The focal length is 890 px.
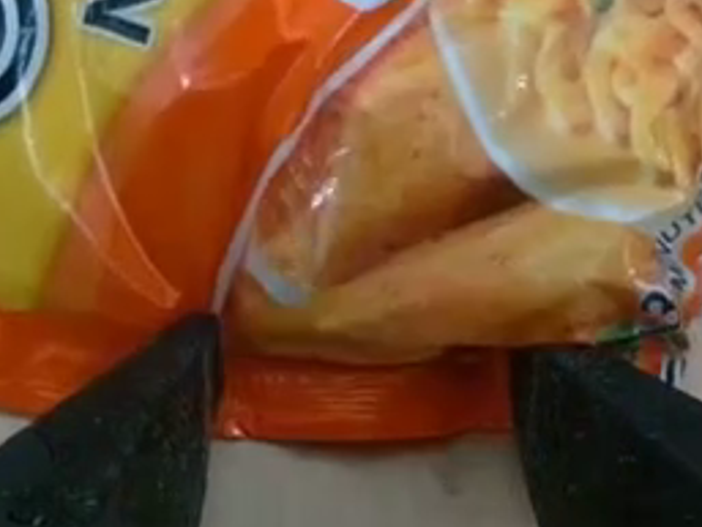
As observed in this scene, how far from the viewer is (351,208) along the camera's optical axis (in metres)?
0.097

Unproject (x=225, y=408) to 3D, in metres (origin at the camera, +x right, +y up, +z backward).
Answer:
(-0.015, -0.017, -0.106)

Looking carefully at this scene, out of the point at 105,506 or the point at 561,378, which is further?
the point at 561,378

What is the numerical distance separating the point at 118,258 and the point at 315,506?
3.6cm

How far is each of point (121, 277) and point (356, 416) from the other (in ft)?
0.105

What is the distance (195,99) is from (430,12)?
0.027 metres

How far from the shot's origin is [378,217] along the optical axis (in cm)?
9.7

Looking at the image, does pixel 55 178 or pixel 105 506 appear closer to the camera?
pixel 105 506

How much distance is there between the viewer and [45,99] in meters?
0.093

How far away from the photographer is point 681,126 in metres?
0.100

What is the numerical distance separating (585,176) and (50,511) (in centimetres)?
6.4

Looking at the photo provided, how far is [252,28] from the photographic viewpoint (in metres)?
0.092

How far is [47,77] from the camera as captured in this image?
93 mm

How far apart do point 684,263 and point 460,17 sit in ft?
0.118

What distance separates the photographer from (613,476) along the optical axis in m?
0.083

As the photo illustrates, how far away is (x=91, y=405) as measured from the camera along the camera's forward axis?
0.079 metres

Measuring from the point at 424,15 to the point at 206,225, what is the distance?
0.110ft

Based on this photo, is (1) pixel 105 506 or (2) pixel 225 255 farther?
(2) pixel 225 255

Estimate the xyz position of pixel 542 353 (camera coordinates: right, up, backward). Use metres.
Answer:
(0.020, -0.009, -0.098)

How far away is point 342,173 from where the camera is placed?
9.6cm

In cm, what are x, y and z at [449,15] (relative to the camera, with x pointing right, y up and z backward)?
(1.1, 2.7, -9.6)
